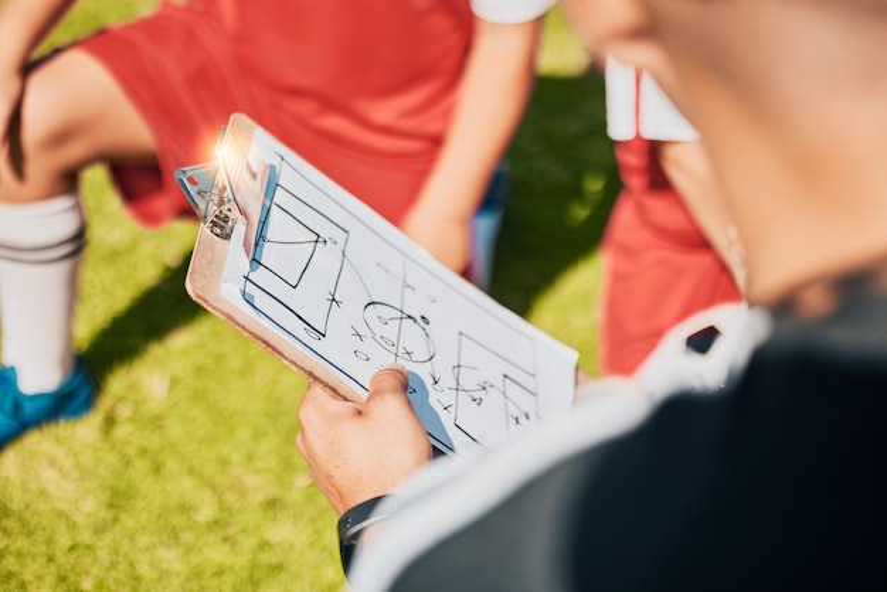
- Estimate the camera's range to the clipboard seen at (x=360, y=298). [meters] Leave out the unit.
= 1.041
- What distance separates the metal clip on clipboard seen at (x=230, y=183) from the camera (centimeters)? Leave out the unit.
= 98.5
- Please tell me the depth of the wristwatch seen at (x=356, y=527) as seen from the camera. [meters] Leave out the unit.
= 0.859
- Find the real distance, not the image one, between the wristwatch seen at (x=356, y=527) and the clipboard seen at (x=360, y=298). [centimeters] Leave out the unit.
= 22.2
